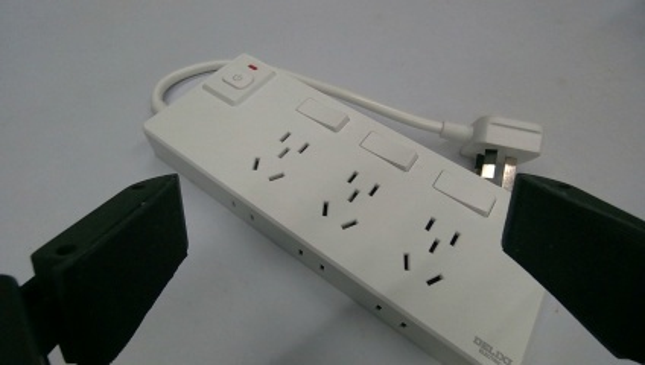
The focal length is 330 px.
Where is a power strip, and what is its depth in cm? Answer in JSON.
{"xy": [379, 212], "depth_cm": 15.9}
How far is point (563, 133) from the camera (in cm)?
22.5
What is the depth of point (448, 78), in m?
0.250
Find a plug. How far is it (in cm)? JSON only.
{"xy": [502, 145], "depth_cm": 17.8}
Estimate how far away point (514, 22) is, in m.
0.299
